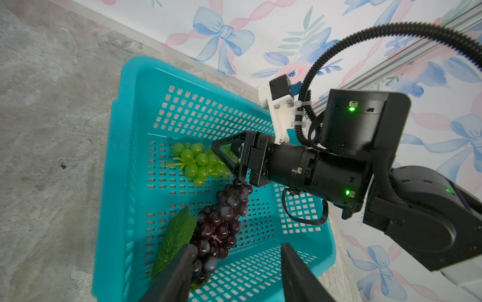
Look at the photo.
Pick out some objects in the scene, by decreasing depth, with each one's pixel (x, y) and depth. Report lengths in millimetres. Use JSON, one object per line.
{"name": "dark purple grape bunch", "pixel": [218, 225], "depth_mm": 235}
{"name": "teal plastic basket", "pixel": [159, 105], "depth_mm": 226}
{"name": "green leaf", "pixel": [179, 231], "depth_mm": 206}

